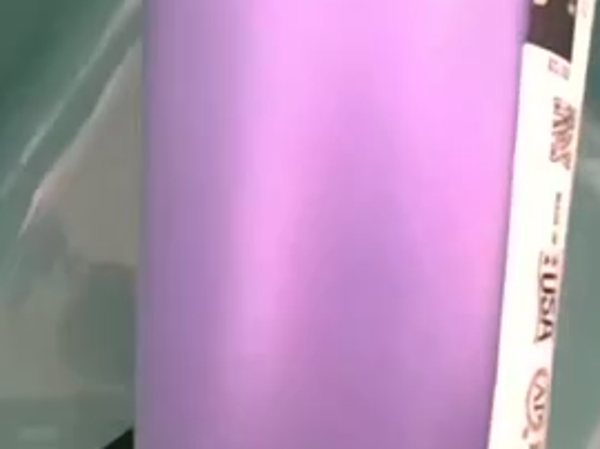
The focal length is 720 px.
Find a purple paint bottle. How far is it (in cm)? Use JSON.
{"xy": [323, 303], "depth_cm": 6.2}
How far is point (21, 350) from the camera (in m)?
0.152
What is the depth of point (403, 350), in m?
0.062
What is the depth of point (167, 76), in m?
0.066
